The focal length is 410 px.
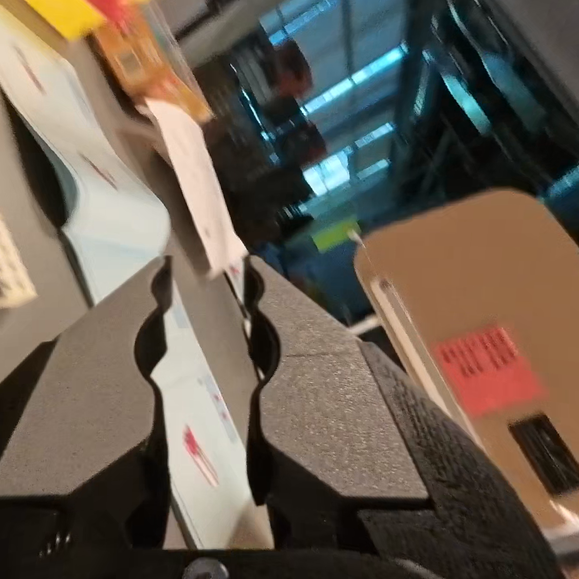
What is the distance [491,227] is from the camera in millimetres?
555

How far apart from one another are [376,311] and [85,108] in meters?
0.371

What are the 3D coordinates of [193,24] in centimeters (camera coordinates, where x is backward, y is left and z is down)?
(-93.9, 23.4, -61.1)

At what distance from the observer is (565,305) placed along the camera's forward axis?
51.8 cm

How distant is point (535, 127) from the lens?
3747 mm

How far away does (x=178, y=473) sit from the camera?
0.718 ft

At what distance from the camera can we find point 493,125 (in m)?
4.416

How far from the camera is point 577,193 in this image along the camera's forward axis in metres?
3.996

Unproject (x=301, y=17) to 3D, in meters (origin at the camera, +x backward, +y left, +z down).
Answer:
(-4.258, -0.037, -2.699)

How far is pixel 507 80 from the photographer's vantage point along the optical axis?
12.291ft

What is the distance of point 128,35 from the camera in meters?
0.430

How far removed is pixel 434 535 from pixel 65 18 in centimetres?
44.2

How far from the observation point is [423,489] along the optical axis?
6.9 centimetres

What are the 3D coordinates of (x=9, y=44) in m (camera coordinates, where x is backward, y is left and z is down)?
(-0.251, 0.192, -0.167)
